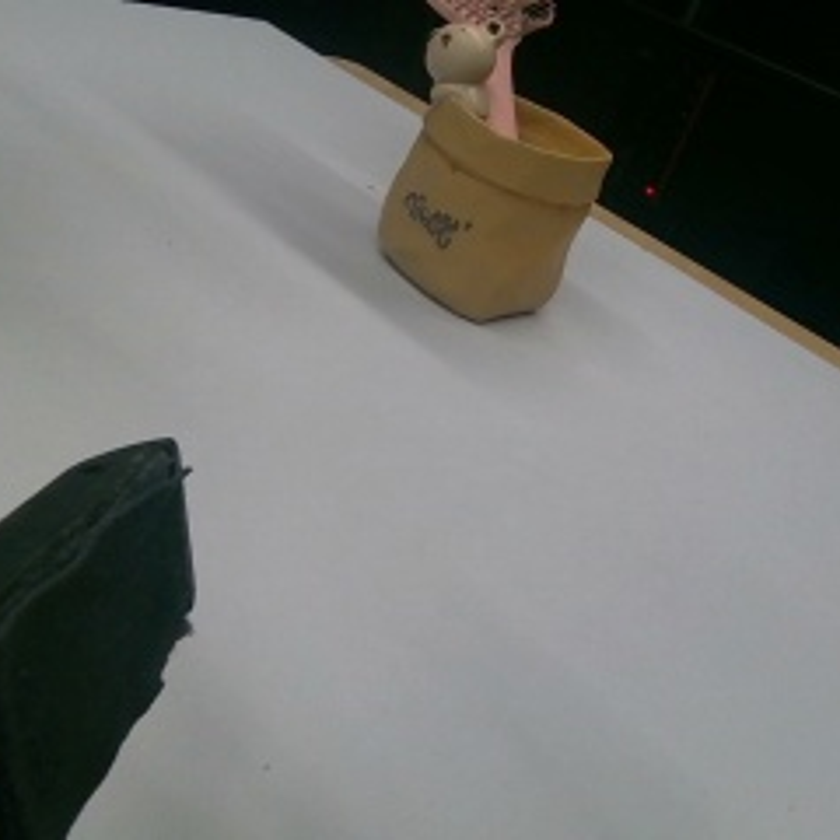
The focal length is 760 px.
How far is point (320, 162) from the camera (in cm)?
41.9
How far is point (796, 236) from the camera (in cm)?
163.2
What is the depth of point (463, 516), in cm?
22.2
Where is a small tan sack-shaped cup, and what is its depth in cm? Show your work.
Pixel: (488, 201)
Opposite edges: (402, 164), (570, 244)
Size in the image = sqrt((570 - 402)^2 + (244 - 164)^2) = 186 px
Real size: about 7.7 cm
Distance = focal length * real size / size in the image = 760 * 7.7 / 186 = 31.5 cm
